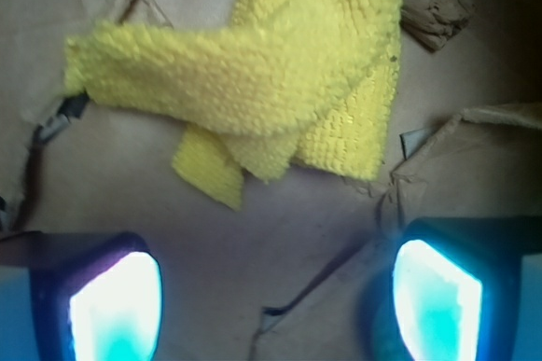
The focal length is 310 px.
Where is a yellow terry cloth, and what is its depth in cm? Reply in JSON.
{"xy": [292, 83], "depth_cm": 5.7}
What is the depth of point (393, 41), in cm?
7.1
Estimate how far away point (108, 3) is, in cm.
9.5
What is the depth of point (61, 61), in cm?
9.5
